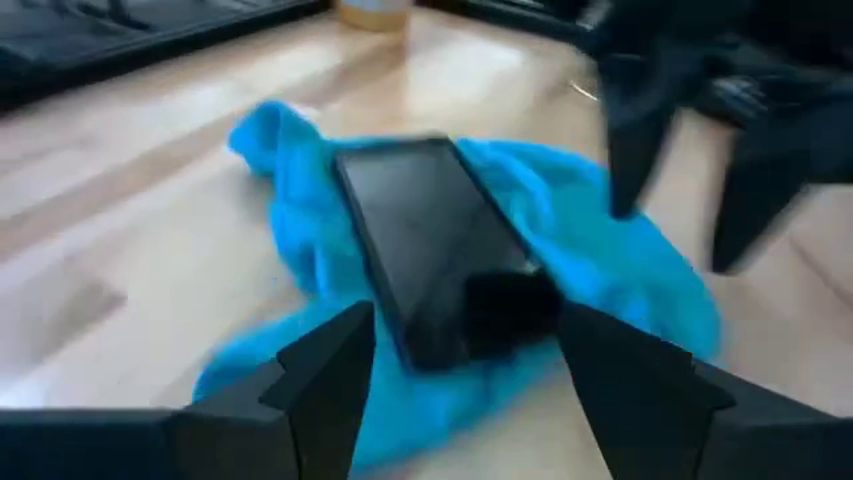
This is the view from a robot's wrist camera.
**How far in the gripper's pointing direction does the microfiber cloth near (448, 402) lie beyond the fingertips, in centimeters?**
around 3.3 cm

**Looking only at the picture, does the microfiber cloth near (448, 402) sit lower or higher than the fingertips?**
lower

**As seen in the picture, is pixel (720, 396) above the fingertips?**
no

